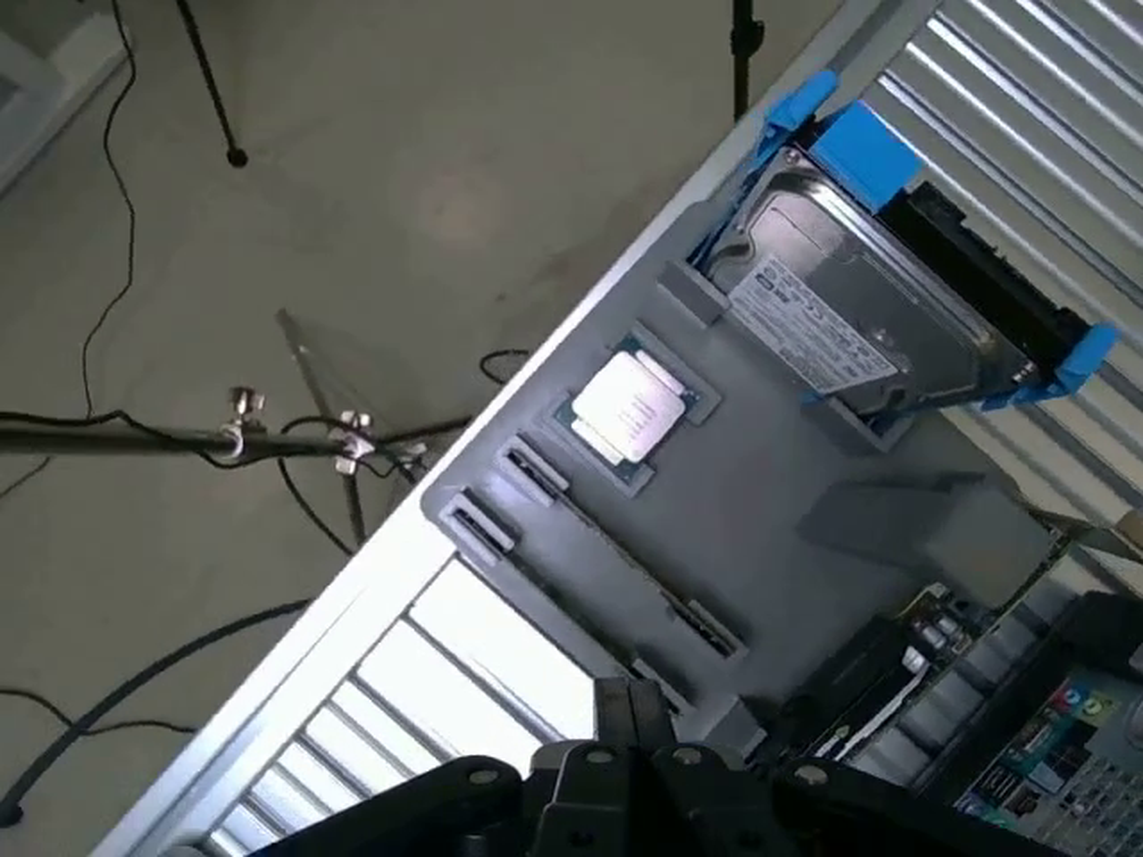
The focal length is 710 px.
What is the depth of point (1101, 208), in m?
0.356
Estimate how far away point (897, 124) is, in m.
0.358
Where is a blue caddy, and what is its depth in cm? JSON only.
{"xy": [874, 295], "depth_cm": 21.8}
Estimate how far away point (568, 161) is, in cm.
124.2
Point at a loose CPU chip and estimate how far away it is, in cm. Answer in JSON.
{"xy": [631, 409], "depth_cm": 32.8}
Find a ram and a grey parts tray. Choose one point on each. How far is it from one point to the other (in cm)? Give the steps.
Ram: at (615, 547), depth ≈ 32.4 cm
Grey parts tray: at (840, 588), depth ≈ 33.8 cm
Gap in the image plane ≈ 11.2 cm
Depth gap = 33.8 - 32.4 = 1.4 cm
Straight-line distance = √(gap in the image plane² + depth gap²) = √(11.2² + 1.4²) = 11.3 cm
